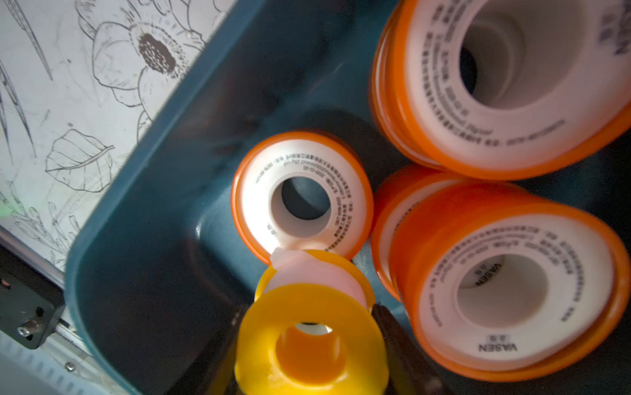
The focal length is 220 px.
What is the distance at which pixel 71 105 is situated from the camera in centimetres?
13.9

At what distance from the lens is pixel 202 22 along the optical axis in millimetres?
117

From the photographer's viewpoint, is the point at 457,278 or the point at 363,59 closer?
the point at 457,278

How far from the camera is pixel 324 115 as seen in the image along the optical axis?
11.8 cm

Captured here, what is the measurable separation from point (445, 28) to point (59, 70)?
0.20 meters

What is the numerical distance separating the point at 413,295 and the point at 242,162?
8.4 centimetres

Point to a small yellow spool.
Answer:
(309, 341)

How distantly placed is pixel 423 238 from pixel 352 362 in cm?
4.5

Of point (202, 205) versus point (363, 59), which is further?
point (202, 205)

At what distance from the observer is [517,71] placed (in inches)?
3.13

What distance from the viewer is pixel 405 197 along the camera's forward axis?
0.10 meters

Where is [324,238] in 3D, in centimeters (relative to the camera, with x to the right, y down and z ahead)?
(0.7, 2.0, 10.7)

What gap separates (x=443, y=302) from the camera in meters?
0.08

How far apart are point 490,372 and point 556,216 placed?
0.06 m

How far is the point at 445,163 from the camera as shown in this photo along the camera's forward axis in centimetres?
7.4

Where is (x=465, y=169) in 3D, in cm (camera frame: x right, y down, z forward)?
(5.2, -0.8, 7.4)

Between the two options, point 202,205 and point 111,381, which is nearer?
point 202,205

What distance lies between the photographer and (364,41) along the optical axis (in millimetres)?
106
